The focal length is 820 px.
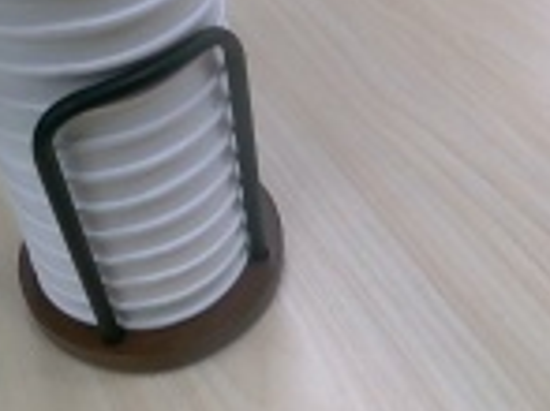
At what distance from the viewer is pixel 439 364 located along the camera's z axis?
0.30m

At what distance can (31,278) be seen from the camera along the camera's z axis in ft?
1.05

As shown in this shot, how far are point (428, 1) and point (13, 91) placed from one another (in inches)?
11.11

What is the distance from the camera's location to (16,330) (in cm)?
32.4

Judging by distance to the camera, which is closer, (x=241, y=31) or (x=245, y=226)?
(x=245, y=226)

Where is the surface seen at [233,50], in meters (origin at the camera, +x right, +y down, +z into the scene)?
(-0.013, -0.047, 0.242)

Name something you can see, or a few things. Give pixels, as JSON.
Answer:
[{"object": "dark wire-looped holder", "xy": [151, 319]}]

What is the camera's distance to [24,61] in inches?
8.39

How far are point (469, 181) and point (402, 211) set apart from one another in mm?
34

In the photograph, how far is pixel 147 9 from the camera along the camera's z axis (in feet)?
0.68

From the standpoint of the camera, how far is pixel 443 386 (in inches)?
11.75

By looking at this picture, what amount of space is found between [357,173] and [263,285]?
0.08 meters

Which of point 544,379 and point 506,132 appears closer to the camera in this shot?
point 544,379

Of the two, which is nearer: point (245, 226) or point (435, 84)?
point (245, 226)

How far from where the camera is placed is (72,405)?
302 millimetres

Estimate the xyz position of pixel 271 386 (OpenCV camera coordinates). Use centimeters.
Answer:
(-0.2, 6.5, 30.2)

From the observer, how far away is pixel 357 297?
325 millimetres

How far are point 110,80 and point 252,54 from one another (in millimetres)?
216
